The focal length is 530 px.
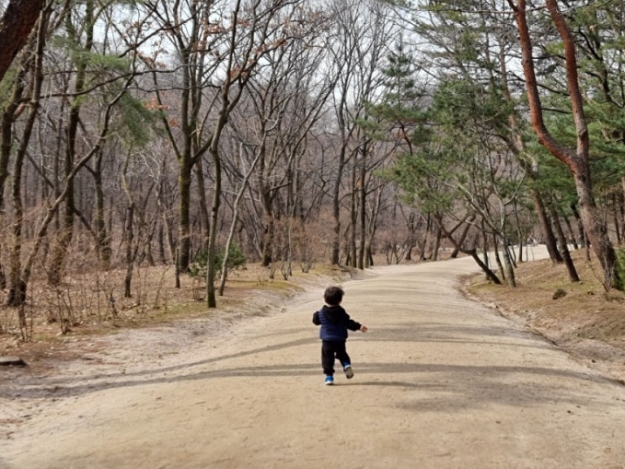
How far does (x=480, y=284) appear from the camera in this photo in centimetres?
2438

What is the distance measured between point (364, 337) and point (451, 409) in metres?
4.08

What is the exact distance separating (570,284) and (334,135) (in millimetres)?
24197

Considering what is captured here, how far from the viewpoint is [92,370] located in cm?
765

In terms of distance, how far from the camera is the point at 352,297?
16110 mm

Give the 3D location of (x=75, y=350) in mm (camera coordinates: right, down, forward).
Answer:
(-3800, 1856, 8634)

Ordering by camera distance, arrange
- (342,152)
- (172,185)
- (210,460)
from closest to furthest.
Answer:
(210,460), (342,152), (172,185)

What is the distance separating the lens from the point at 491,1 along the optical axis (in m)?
19.5

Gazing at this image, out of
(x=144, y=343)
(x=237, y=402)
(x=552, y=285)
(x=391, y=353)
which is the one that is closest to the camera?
(x=237, y=402)

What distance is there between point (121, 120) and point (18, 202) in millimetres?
5951

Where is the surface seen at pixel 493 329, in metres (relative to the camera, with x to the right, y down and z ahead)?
(3.63, 1.90, 10.61)

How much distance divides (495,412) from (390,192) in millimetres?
58014

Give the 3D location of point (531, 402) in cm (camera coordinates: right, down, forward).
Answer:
(225, 172, 544)

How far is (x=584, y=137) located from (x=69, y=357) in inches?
417

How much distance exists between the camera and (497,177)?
21388mm

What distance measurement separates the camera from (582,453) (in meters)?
4.08

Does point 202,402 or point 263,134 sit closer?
point 202,402

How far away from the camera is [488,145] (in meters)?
20.5

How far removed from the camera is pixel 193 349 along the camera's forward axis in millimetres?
9420

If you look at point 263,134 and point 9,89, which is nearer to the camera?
point 9,89

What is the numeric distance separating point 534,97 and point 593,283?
27.8 ft

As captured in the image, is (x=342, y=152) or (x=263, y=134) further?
(x=342, y=152)

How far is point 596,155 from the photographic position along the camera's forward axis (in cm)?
1501
